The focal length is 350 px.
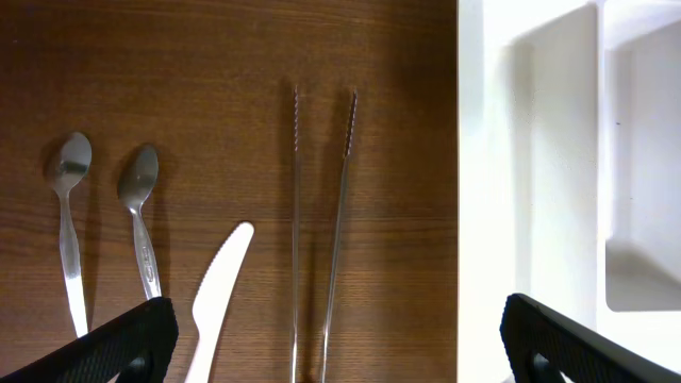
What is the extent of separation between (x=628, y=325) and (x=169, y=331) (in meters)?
0.260

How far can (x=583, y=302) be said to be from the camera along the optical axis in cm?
21.9

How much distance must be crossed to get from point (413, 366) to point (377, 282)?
67mm

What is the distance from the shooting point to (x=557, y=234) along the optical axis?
23.7cm

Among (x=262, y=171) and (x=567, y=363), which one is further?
(x=262, y=171)

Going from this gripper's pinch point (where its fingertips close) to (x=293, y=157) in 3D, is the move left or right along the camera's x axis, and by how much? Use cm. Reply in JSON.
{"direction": "left", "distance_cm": 3.3}

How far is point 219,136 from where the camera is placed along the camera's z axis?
240mm

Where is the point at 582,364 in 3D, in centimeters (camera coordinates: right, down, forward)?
(4.6, 3.3, 6.5)

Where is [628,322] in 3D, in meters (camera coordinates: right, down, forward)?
(0.180, 0.082, 0.214)

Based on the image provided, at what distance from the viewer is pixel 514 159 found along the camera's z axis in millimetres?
257

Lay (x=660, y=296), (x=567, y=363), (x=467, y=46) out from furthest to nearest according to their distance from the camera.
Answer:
(x=660, y=296) > (x=467, y=46) > (x=567, y=363)

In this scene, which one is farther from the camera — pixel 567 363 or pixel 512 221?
pixel 512 221

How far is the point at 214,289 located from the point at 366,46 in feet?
0.667

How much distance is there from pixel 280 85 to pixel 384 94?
7.5cm

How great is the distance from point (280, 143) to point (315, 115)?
0.032 metres

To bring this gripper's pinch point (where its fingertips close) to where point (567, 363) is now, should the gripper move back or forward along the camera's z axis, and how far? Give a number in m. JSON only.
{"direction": "back", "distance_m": 0.026}

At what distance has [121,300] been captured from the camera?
0.763 ft

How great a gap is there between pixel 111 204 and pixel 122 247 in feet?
0.098

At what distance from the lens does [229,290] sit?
0.238 m

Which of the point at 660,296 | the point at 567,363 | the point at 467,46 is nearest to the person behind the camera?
the point at 567,363

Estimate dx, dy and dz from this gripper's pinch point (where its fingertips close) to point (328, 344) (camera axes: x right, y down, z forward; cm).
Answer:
(-0.8, 7.4, 15.0)

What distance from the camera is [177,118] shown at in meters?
0.238

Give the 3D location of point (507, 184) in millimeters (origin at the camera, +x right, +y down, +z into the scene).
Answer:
(124, -6, 257)

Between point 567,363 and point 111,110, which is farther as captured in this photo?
point 111,110

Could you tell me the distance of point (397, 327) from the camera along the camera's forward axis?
0.249 m

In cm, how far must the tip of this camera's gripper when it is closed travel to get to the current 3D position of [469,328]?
13.6

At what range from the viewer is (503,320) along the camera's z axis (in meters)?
0.097
